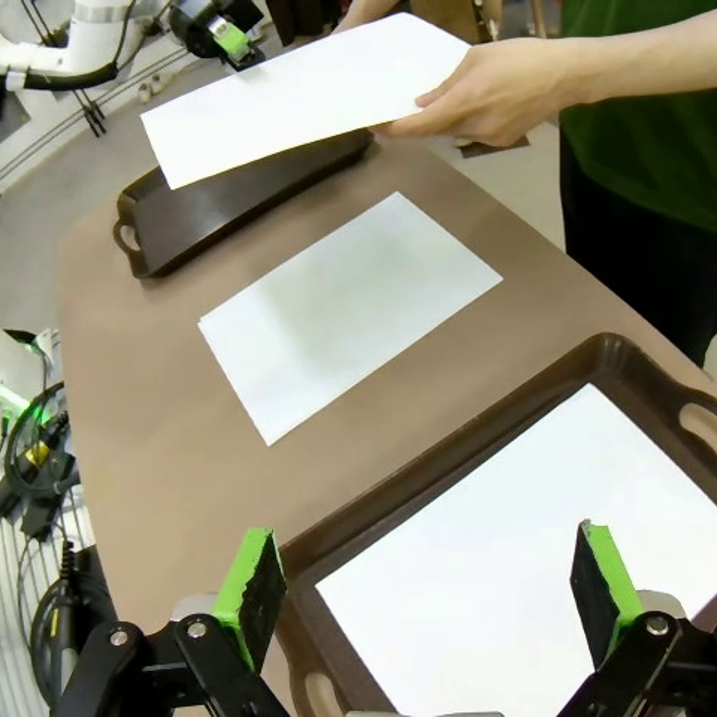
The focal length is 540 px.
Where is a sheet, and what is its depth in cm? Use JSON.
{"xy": [456, 611], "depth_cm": 38.8}
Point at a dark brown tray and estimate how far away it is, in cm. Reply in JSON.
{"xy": [608, 362], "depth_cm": 46.8}
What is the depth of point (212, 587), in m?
0.437
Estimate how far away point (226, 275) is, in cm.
65.3
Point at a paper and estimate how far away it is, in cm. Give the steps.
Pixel: (353, 299)
Endpoints: (232, 384), (447, 232)
Size in the image = √((447 - 232)² + (384 - 232)²) = 263 px
Physical size ≈ 29.7 cm
Distance from the camera = focal length × physical size / size in the image = 540 × 29.7 / 263 = 61.0 cm
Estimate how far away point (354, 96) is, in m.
0.421
